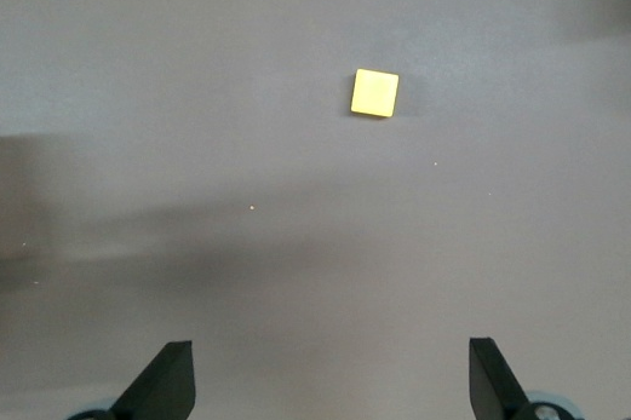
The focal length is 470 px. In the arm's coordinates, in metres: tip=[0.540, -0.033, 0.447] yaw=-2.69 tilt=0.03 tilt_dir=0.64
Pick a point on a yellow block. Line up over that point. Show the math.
Yellow block: pixel (374, 87)
Going straight down, the gripper lands at: (360, 181)
Gap right in the picture ~ 0.020 m
Gap up in the picture ~ 0.116 m
Picture right, in the arm's axes = (cos(yaw), sin(yaw)) = (cos(-2.69), sin(-2.69)) = (-0.900, -0.436)
Picture up, in the arm's axes = (-sin(yaw), cos(yaw)) = (0.436, -0.900)
Move = gap right * picture right + gap up * picture up = 0.020 * (-0.900, -0.436) + 0.116 * (0.436, -0.900) = (0.033, -0.113) m
Target = tip + move = (0.540, -0.033) + (0.033, -0.113) = (0.573, -0.146) m
Distance to move = sqrt(0.033**2 + (-0.113)**2) = 0.118 m
Already lined up (within 0.02 m)? 0.118 >= 0.02, so no
